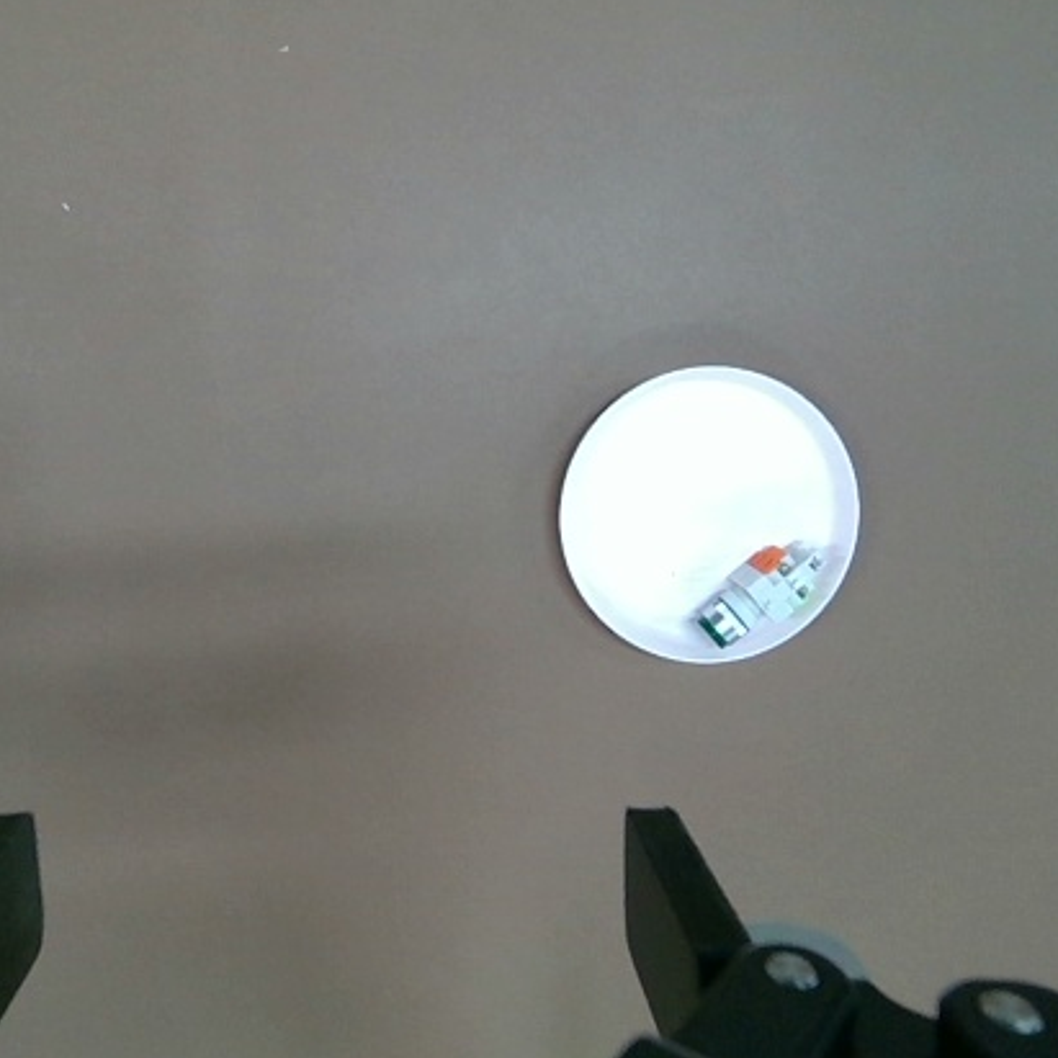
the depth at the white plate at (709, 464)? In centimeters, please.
about 62.4 cm
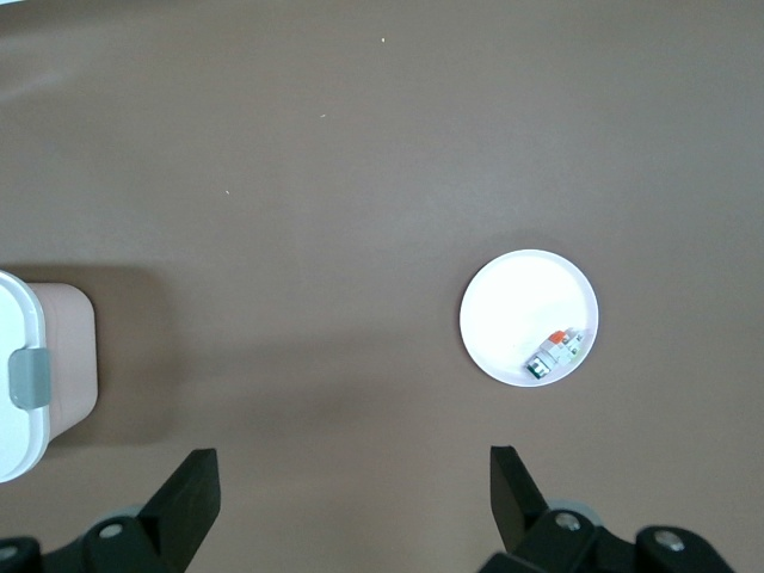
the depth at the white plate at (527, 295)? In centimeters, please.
about 62.7 cm
